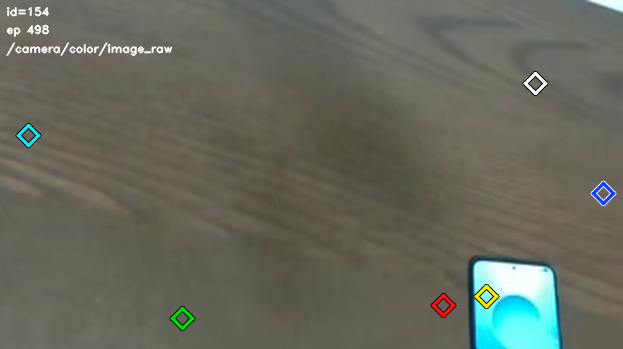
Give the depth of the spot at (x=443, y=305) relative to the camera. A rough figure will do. 0.46 metres
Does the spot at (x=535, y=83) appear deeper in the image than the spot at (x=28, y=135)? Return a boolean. True
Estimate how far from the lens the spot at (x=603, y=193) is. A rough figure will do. 0.53 metres
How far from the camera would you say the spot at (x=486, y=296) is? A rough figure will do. 0.46 metres
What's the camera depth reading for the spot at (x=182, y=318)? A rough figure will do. 0.43 metres
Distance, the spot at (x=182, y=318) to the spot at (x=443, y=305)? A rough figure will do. 0.19 metres
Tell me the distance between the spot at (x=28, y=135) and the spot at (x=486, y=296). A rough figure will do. 0.37 metres
